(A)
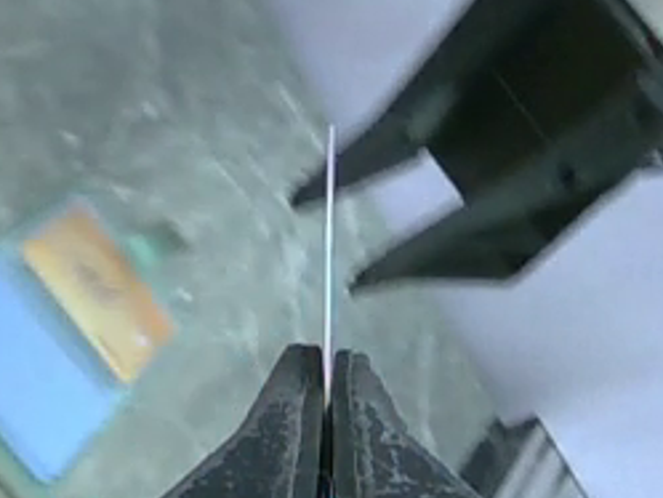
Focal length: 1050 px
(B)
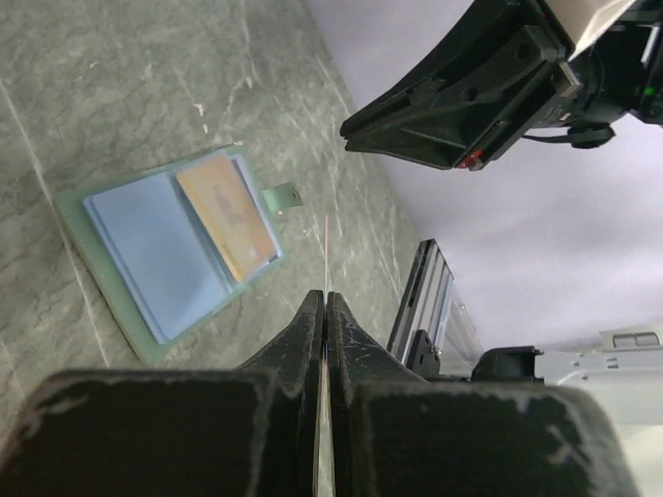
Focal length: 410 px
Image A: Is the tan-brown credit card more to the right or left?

left

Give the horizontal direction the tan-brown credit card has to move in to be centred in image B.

right

